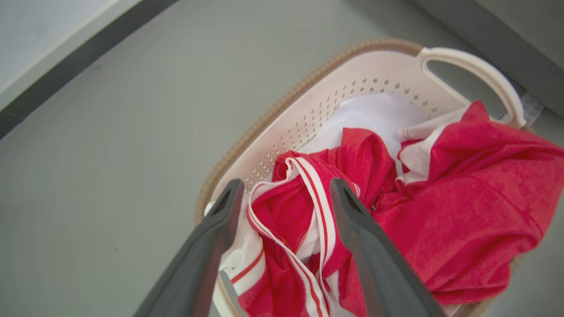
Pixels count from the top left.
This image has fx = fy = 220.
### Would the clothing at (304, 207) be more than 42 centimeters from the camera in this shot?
no

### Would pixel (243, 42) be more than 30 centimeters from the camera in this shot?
yes

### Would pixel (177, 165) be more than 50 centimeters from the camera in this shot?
no

